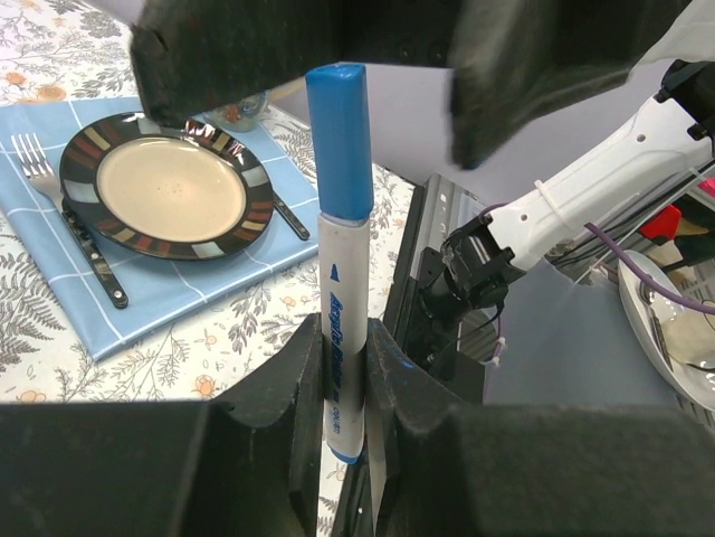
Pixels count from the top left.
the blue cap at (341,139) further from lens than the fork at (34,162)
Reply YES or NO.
NO
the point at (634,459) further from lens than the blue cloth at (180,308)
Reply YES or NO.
NO
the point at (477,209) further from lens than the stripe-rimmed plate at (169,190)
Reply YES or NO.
YES
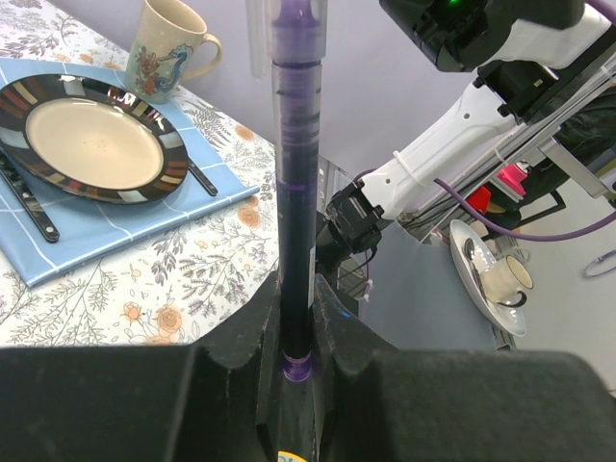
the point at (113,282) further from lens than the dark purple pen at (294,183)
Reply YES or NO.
YES
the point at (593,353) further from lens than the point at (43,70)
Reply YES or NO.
YES
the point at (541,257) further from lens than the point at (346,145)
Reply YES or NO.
YES
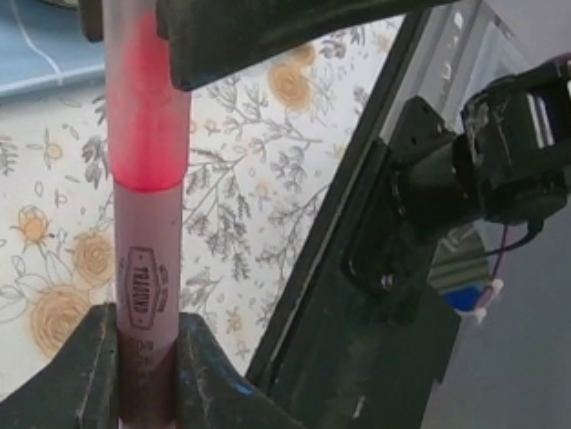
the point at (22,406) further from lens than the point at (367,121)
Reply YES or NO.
NO
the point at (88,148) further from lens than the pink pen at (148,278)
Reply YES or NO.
YES
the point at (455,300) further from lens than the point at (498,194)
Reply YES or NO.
YES
